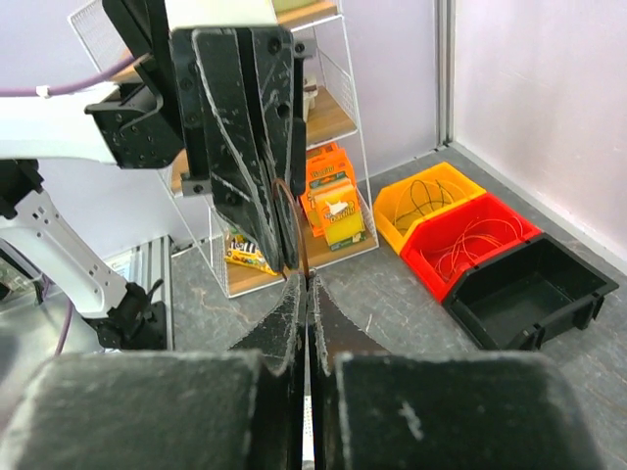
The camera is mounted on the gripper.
**To tow the yellow bin at pixel 436,190 closer to the centre of the photo, which side of it should the rope be tied to, right or left?**
left

**Should a rope on the black bin at pixel 536,291 be pulled rightwards to centre it in the frame?**
no

